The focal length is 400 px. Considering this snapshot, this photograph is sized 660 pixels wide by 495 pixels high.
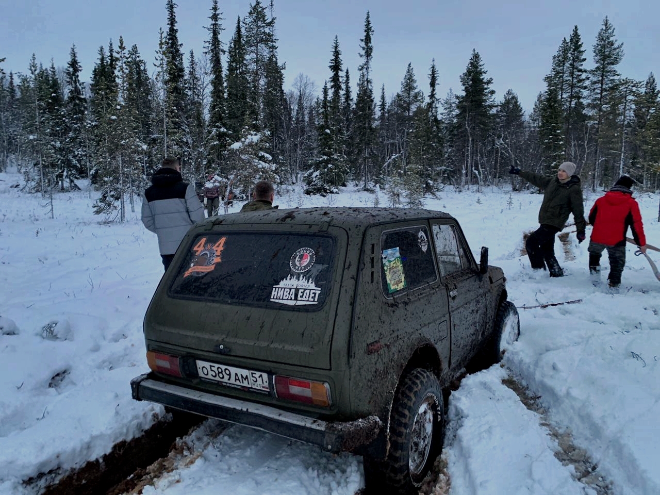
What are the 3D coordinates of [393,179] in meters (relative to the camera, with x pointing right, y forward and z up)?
(3.26, 20.75, 3.47)

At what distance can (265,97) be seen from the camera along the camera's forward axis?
3494 centimetres

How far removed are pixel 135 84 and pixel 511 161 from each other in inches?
1615

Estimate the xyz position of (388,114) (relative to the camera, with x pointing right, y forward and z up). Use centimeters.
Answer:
(791, 5475, 1802)

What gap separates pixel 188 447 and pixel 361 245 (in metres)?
1.98

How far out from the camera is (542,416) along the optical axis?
336 cm

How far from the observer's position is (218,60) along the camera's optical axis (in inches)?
1387

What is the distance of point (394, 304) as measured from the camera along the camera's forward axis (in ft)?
8.33

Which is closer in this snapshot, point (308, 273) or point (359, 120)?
point (308, 273)

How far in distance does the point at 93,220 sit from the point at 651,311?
23818mm

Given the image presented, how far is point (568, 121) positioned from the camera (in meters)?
40.3

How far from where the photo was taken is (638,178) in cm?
4638

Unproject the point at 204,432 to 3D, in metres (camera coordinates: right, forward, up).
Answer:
(-0.97, 3.14, -1.44)

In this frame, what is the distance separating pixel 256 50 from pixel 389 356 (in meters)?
37.2

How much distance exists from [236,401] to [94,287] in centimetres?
588

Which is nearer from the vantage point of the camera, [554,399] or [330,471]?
[330,471]

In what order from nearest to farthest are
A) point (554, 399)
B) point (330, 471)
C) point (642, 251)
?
1. point (330, 471)
2. point (554, 399)
3. point (642, 251)

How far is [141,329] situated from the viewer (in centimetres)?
510

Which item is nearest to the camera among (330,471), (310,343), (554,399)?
(310,343)

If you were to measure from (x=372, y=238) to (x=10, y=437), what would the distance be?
293 cm

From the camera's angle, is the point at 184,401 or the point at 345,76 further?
the point at 345,76

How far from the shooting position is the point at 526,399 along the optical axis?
365 centimetres

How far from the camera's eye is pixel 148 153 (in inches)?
1219
